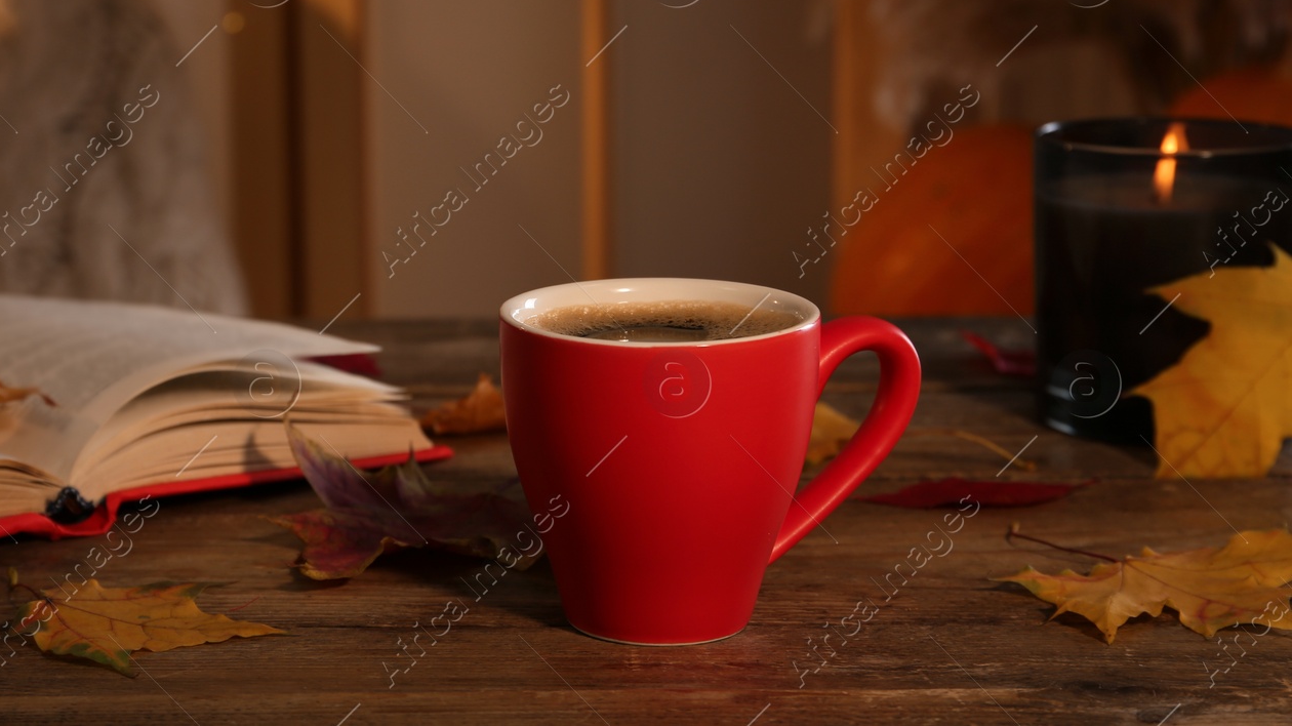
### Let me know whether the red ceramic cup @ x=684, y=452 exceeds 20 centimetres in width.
nope

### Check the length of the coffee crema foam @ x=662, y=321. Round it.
8 centimetres

